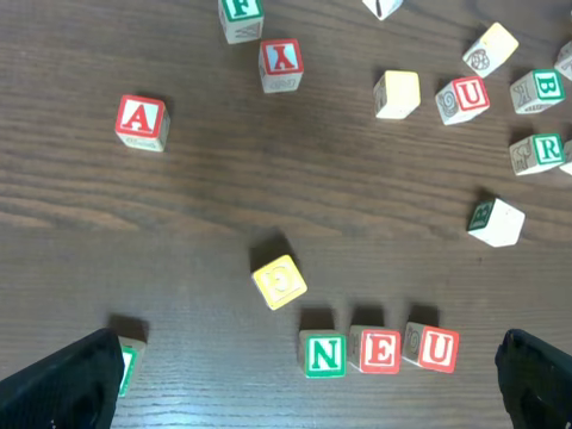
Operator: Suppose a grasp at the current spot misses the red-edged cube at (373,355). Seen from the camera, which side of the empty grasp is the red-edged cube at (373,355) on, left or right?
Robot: right
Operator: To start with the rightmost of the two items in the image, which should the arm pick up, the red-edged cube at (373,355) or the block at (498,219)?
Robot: the block
